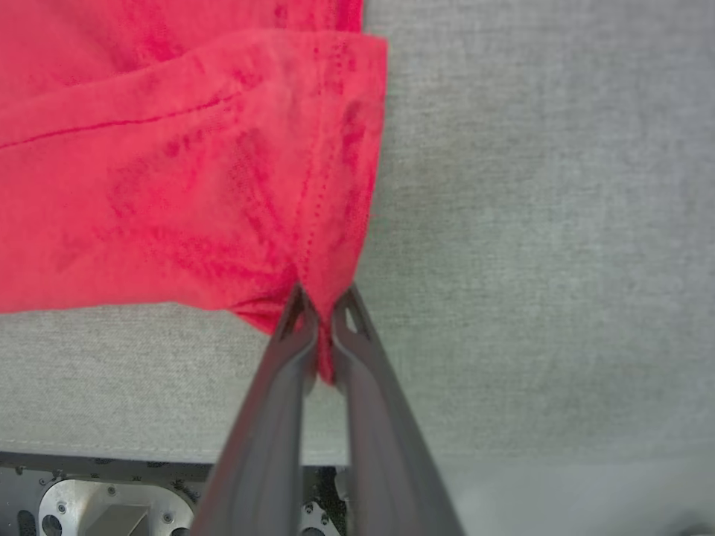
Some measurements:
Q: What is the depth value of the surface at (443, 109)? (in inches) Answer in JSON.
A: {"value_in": 4.4}
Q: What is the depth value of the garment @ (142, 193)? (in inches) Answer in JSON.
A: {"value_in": 4.1}
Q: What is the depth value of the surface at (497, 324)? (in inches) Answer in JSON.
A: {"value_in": 4.8}
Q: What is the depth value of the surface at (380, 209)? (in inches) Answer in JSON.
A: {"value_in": 4.5}
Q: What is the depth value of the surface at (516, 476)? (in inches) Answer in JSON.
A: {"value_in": 5.3}
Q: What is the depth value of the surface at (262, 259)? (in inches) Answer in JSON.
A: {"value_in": 4.2}
